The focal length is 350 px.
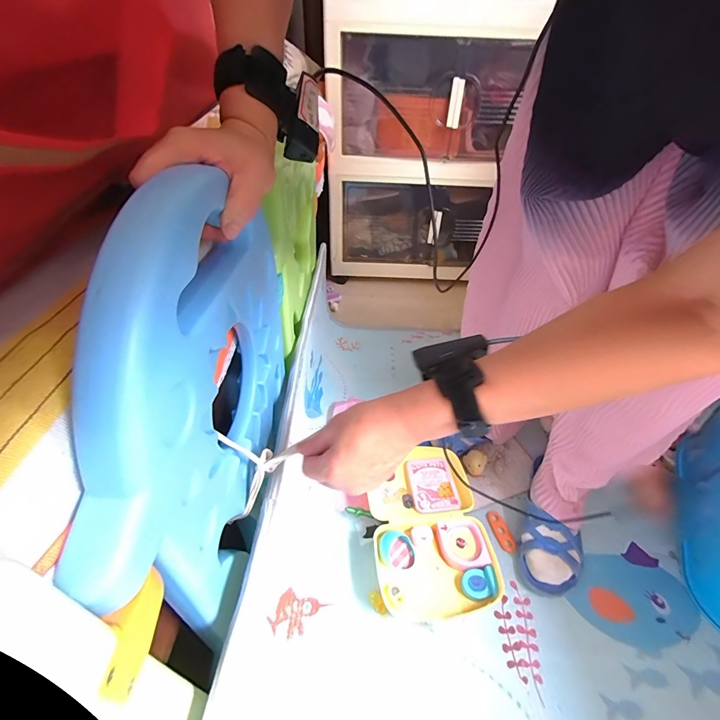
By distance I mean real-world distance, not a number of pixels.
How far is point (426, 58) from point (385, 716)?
135.4 centimetres

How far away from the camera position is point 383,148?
3.530 feet

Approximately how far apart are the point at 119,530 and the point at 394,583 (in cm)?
48.2

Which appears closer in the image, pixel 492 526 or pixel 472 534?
pixel 472 534

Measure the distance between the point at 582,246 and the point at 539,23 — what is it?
0.72 metres

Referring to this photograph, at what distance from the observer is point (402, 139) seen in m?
1.05

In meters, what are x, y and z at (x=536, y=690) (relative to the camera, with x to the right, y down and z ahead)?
(0.246, 0.461, 0.483)

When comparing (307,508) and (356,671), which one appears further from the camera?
(307,508)

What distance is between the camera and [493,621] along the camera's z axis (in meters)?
0.55

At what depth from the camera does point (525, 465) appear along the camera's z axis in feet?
2.41

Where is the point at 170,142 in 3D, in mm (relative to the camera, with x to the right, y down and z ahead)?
(-130, -149, 238)

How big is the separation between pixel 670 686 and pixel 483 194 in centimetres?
121.0

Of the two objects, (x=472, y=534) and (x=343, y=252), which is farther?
(x=343, y=252)

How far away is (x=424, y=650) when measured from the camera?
511mm

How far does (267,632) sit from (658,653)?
0.58 m

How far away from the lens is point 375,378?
0.93 meters

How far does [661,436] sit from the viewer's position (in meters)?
0.50

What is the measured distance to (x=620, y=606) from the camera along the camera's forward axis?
550 millimetres

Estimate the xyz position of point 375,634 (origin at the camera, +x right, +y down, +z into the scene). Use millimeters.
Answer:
(24, 416, 525)

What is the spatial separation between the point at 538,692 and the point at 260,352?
23.73 inches

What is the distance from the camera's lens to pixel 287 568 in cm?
57.3

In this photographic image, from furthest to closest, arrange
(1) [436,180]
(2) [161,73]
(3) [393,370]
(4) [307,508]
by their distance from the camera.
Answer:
1. (1) [436,180]
2. (3) [393,370]
3. (4) [307,508]
4. (2) [161,73]

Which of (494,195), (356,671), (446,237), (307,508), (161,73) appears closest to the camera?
(161,73)
